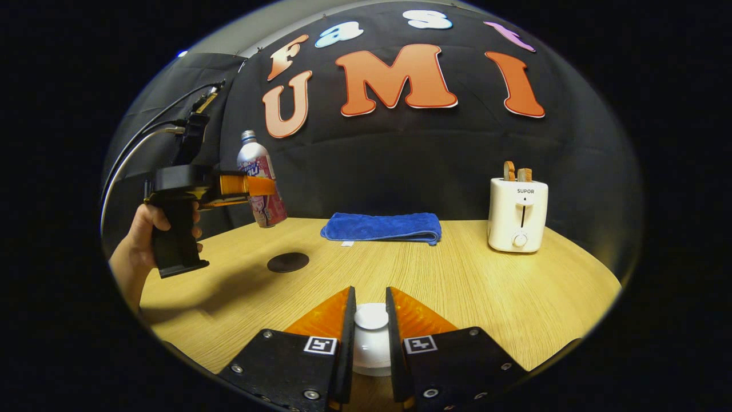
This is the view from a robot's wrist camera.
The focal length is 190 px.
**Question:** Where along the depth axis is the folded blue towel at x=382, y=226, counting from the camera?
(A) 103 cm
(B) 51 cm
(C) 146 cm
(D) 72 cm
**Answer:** (B)

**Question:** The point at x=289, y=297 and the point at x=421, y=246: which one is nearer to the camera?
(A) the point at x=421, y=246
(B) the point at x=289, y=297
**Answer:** (B)

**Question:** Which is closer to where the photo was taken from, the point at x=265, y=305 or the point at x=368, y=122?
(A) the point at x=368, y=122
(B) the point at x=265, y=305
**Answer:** (B)

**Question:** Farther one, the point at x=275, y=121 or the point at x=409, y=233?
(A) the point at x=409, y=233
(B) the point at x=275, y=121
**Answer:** (B)

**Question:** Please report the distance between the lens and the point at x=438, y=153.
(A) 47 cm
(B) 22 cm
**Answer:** (A)

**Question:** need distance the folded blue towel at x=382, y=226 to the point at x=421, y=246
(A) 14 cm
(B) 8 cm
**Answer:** (A)

